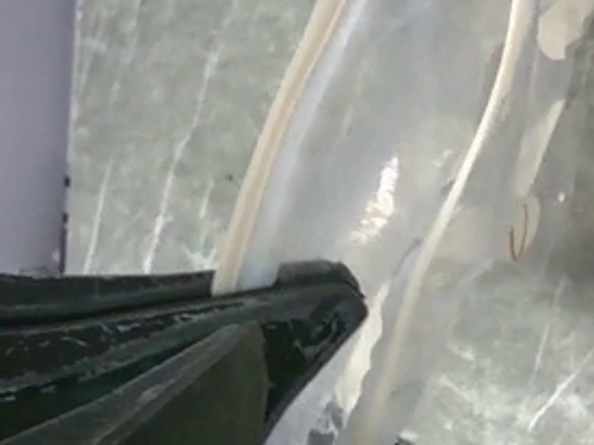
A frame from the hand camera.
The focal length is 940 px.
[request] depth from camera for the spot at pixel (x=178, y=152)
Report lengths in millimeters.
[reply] ~636 millimeters
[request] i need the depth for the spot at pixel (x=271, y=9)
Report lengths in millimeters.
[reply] ~550 millimeters
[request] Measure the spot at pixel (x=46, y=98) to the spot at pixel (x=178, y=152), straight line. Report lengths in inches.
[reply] ~8.5 inches
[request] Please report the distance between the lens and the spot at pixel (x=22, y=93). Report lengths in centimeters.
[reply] ~79.5 centimeters
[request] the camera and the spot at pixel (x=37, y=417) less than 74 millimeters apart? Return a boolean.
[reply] False
